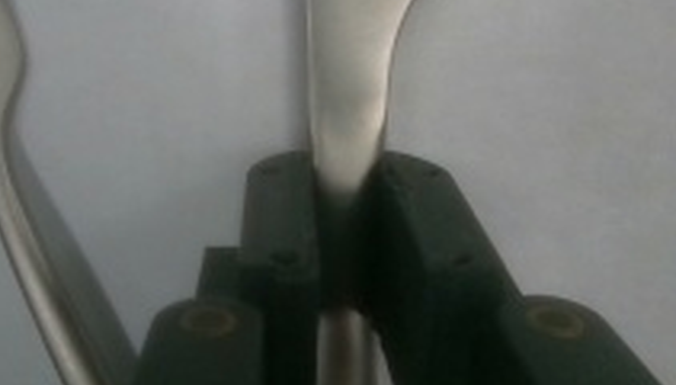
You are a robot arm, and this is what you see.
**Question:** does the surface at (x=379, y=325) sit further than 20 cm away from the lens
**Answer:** No.

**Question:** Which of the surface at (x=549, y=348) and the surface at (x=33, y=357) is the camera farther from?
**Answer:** The surface at (x=33, y=357).

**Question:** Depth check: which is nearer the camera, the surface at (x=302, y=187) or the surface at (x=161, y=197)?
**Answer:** The surface at (x=302, y=187).

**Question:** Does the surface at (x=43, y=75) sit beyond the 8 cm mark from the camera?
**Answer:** Yes.

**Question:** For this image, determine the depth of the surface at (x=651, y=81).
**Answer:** 11.3 cm.

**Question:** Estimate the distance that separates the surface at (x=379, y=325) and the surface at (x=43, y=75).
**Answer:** 6.3 cm.

